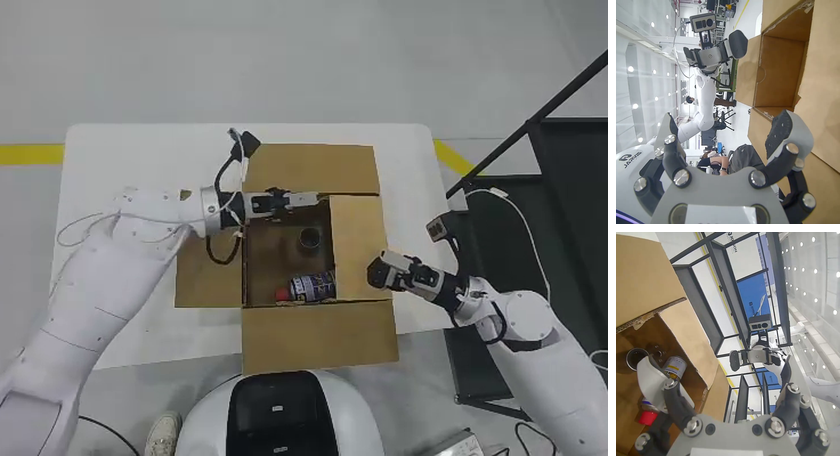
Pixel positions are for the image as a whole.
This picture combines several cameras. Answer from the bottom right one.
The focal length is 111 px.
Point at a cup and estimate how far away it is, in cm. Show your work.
Location: (636, 358)
Endpoints: (628, 366), (642, 348)
Span in pixels = √((642 - 628)² + (366 - 348)²) = 23 px
Actual span ≈ 4.5 cm
Depth = focal length × actual span / span in pixels = 111 × 4.5 / 23 = 21.7 cm
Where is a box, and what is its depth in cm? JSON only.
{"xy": [628, 274], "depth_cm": 15.0}
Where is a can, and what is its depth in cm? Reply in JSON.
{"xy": [674, 367], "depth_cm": 32.6}
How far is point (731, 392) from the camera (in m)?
2.155
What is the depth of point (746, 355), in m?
0.334
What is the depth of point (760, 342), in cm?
39.1
